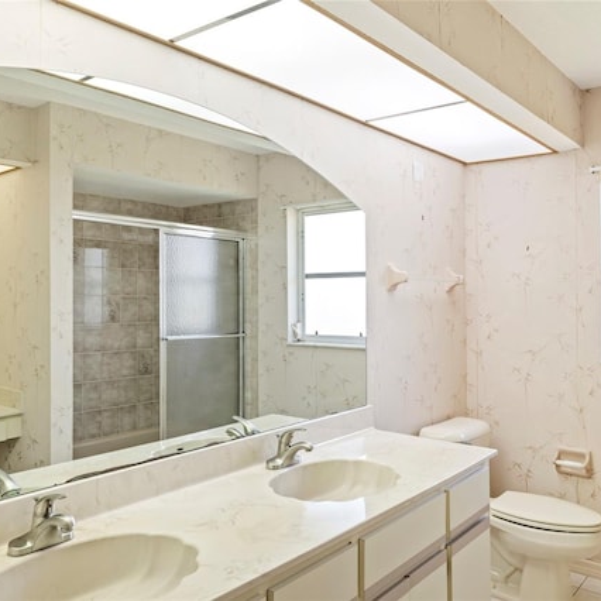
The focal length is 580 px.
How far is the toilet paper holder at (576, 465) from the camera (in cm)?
307.6
